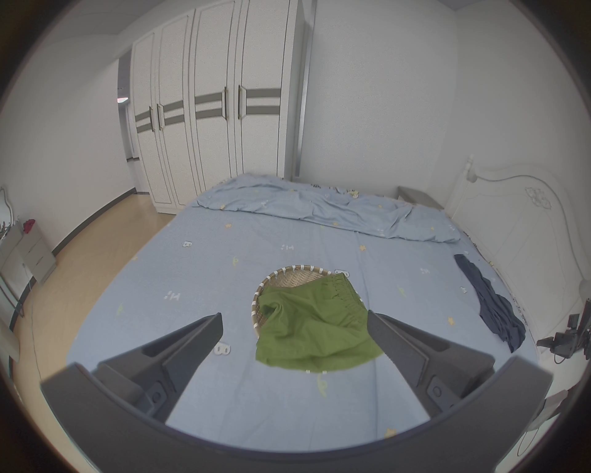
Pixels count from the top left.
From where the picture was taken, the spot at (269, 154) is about 110.8 centimeters away.
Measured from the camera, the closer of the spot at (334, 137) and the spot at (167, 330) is the spot at (167, 330).
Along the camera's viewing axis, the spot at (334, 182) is 167.7 centimeters out.
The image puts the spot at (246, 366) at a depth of 28.8 centimeters.
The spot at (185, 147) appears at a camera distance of 109.7 centimeters.
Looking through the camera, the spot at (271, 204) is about 80.0 centimeters away.
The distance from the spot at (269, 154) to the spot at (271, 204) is 55.4 centimeters.
